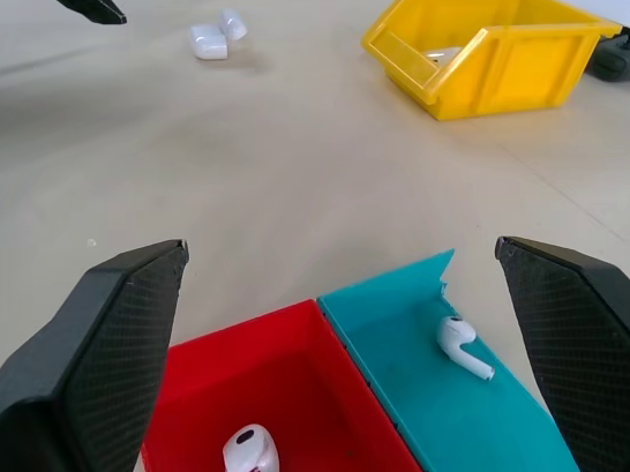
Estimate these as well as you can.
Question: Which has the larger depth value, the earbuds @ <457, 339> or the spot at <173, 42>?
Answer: spot at <173, 42>

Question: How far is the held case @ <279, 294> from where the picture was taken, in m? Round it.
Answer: no held case in this image

